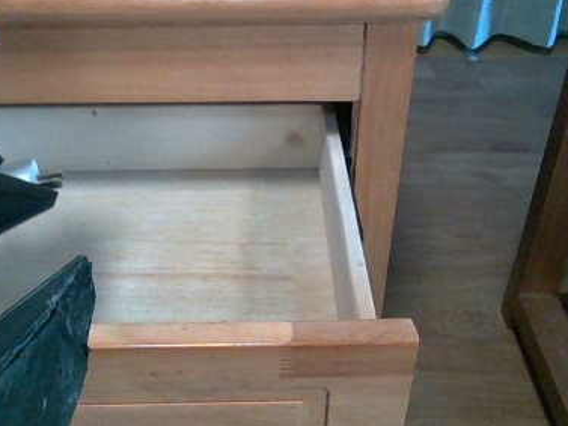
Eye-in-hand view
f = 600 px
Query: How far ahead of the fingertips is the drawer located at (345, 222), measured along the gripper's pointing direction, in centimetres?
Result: 22.8
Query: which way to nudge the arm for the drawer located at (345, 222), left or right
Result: right
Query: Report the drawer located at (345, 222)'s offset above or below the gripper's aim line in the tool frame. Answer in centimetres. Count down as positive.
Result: 16.8
